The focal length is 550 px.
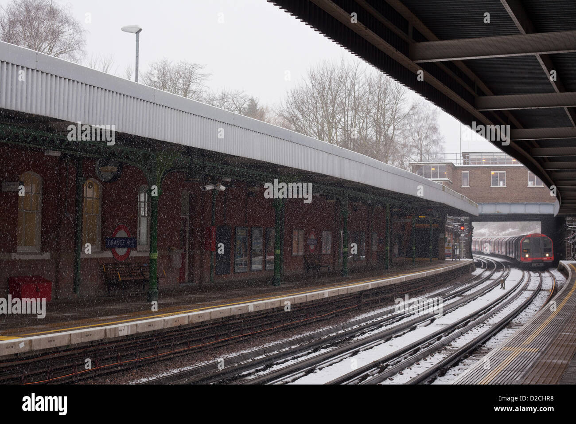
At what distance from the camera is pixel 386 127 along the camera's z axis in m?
42.2

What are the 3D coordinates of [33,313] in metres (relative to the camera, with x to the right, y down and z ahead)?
(-4.55, 1.82, 9.87)

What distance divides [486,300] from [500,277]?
41.5ft

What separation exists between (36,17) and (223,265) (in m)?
19.0

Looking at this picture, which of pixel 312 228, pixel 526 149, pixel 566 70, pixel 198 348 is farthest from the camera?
pixel 312 228

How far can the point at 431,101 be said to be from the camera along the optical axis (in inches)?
336

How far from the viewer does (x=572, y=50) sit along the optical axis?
6.46 meters

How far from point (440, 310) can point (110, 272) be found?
415 inches

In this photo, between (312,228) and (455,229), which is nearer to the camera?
(312,228)

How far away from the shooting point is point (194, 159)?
12.8 m

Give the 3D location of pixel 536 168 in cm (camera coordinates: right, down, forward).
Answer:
(713, -125, 1584)

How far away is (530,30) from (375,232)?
26128 mm

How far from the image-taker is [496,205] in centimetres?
4812

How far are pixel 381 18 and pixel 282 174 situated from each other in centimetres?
986

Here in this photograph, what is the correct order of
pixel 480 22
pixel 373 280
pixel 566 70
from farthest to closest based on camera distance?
pixel 373 280 > pixel 566 70 > pixel 480 22

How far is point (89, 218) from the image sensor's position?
41.9 ft

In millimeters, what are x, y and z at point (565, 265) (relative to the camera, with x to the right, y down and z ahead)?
(17602, 3391, 35094)

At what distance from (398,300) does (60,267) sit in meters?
12.9

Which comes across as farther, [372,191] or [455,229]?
[455,229]

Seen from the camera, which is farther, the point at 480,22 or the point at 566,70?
the point at 566,70

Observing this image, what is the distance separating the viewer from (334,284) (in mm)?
17734

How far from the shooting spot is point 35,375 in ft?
24.8
